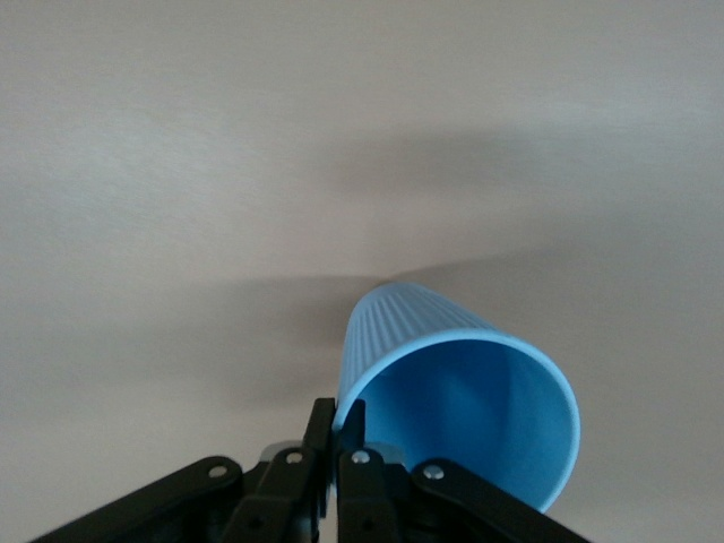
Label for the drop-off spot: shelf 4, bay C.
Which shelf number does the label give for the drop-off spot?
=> The label says shelf 4.
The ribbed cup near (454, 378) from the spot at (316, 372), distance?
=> ~8.5 centimetres
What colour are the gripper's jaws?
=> Black
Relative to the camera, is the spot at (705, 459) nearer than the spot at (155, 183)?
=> no
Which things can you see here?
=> A cup, gripper jaws and a plain surface
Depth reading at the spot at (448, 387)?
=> ~21.4 centimetres
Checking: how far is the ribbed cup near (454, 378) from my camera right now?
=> ~21.5 centimetres
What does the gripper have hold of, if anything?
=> The rim of a cup
